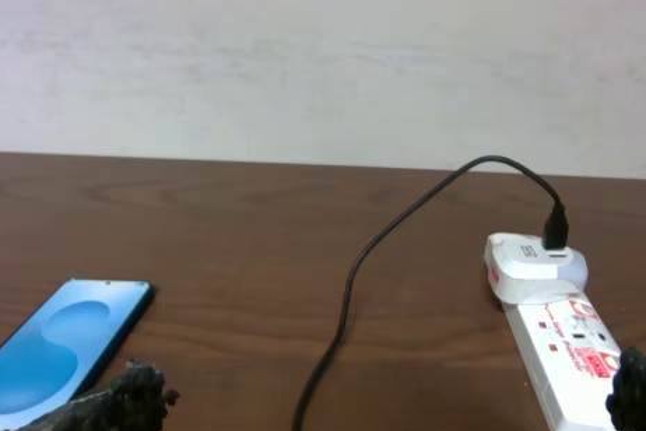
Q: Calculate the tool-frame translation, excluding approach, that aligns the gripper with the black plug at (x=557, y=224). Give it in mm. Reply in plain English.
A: To line the gripper up with the black plug at (x=557, y=224) in its own frame, it should move 133 mm to the right and 58 mm down.
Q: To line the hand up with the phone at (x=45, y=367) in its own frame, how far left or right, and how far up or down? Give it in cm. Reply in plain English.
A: The in-plane displacement from the gripper axis to the phone at (x=45, y=367) amounts to 21.5 cm to the left and 12.6 cm down.
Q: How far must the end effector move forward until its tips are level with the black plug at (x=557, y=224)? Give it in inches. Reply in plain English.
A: The black plug at (x=557, y=224) lies ahead of the gripper tips, along the gripper axis, by 9.3 in.
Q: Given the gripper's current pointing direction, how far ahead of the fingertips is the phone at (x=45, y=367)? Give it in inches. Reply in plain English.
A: The approach depth from the fingertips to the phone at (x=45, y=367) is about 6.2 in.
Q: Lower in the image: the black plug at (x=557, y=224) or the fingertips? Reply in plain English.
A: The fingertips are lower in the image.
